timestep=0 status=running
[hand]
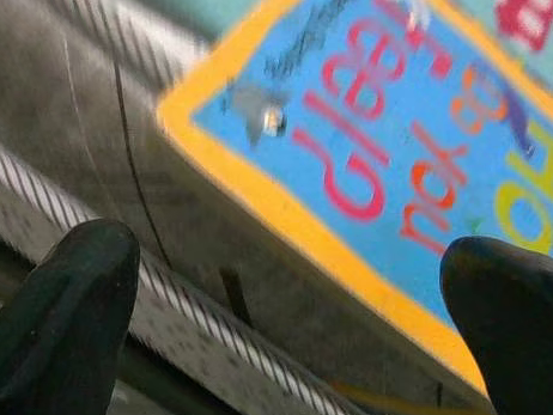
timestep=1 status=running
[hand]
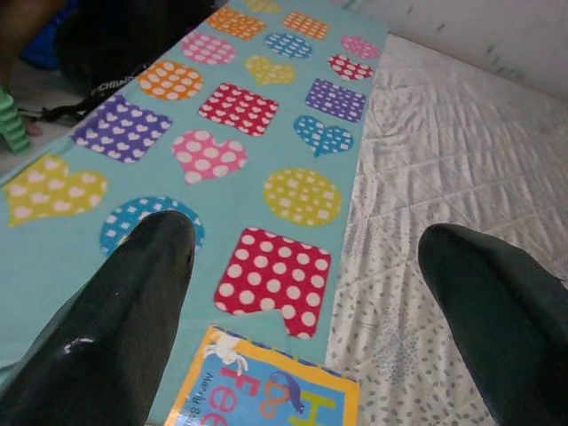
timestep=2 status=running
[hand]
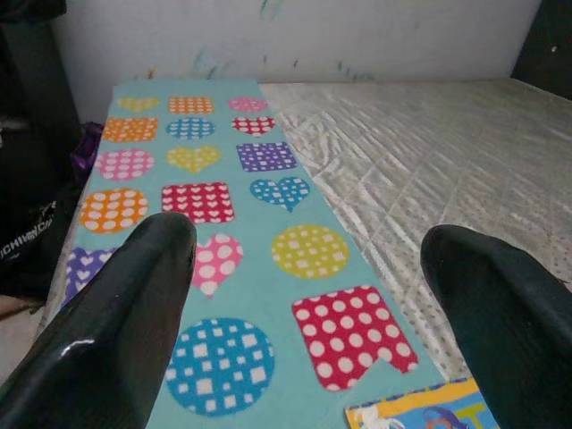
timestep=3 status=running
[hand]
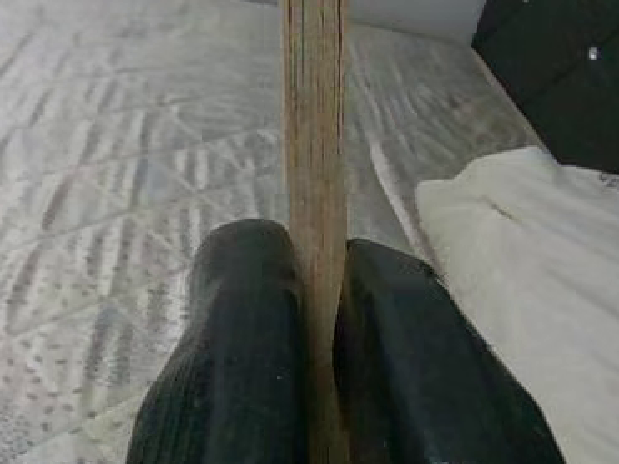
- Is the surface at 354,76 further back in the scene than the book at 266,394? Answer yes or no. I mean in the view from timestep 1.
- yes
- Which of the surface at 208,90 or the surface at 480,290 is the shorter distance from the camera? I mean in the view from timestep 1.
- The surface at 480,290, by the look of it.
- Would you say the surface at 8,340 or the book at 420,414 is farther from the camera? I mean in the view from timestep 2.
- It's the surface at 8,340.
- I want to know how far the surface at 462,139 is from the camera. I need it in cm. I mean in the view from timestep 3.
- Somewhere near 106.6cm.
